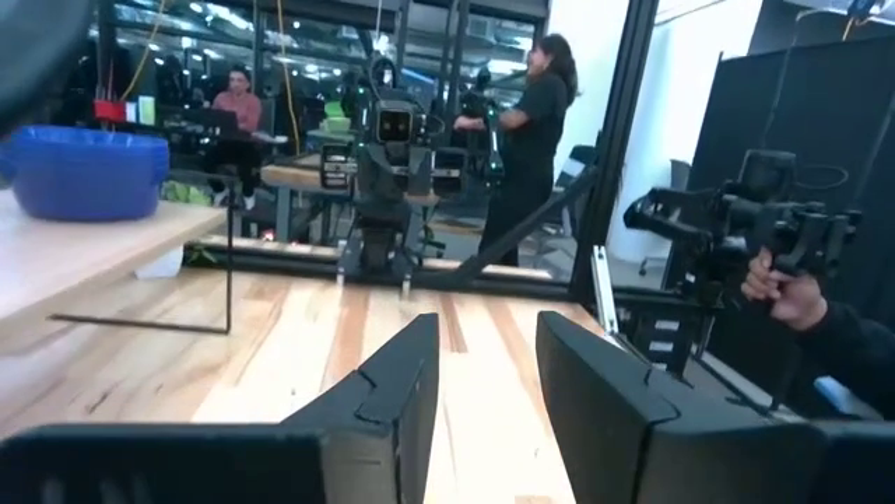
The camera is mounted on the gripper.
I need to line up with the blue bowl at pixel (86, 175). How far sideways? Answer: left by 29.4cm
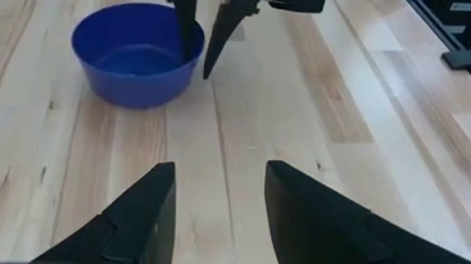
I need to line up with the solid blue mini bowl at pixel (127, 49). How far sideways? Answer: left by 7.2cm
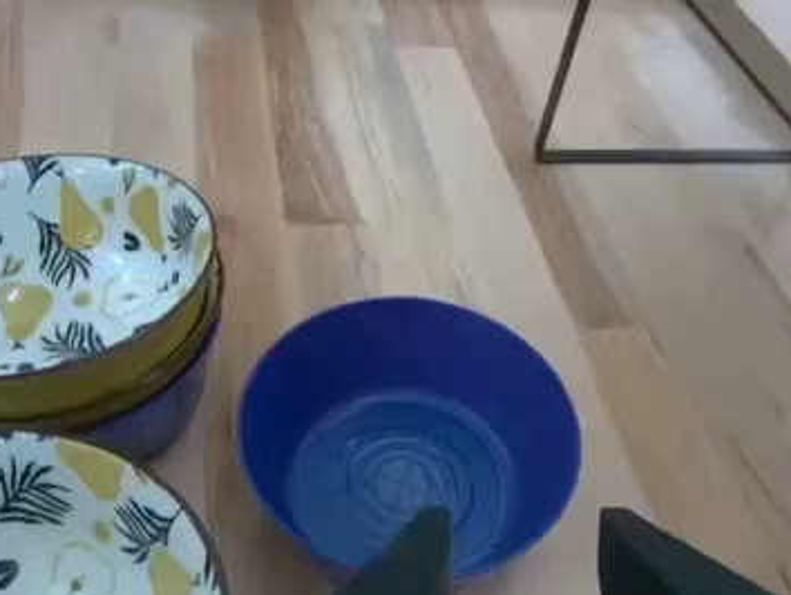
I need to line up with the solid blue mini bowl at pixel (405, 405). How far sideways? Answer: left by 3.2cm
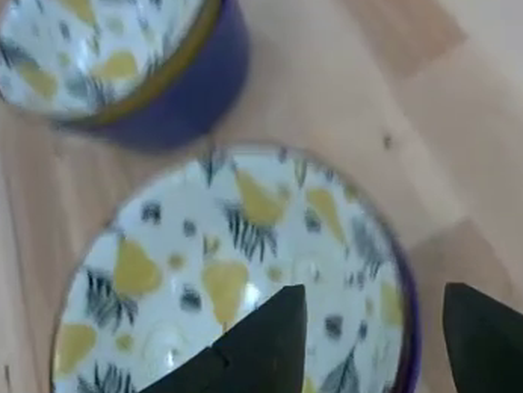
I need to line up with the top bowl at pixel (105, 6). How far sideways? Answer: left by 13.6cm
